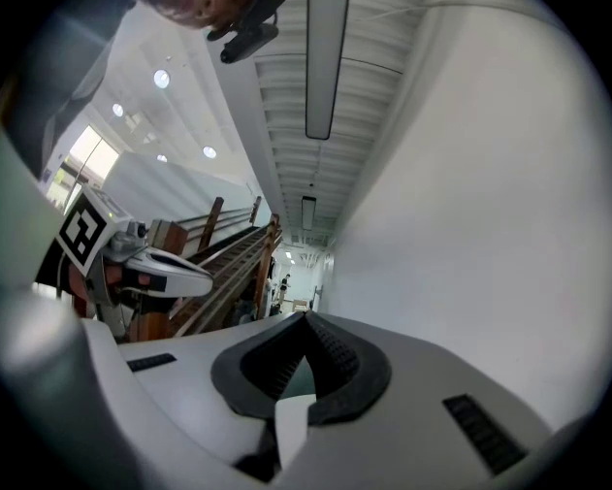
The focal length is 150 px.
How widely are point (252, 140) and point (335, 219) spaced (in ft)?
7.564

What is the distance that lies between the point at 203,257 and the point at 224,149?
6.789ft

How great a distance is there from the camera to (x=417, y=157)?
0.583 metres

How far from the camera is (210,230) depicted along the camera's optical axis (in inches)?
110.81

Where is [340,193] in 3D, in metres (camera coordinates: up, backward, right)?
(0.806, -2.196, 0.546)

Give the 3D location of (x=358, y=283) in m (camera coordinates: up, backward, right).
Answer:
(-0.364, -1.307, 0.489)

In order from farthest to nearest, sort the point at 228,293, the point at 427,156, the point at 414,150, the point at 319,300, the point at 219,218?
the point at 319,300, the point at 219,218, the point at 228,293, the point at 414,150, the point at 427,156

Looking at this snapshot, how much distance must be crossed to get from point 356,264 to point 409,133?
3.930 feet

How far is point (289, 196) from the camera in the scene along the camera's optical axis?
2515 millimetres

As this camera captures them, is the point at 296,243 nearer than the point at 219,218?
No

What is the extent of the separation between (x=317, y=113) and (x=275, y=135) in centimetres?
74.1

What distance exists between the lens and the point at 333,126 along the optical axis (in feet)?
3.804

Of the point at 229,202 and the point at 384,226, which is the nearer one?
the point at 384,226

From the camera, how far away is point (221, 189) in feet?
10.081

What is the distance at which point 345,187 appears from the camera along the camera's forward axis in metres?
2.032

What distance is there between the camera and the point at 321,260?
3644 millimetres

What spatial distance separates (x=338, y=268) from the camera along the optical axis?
229.4cm
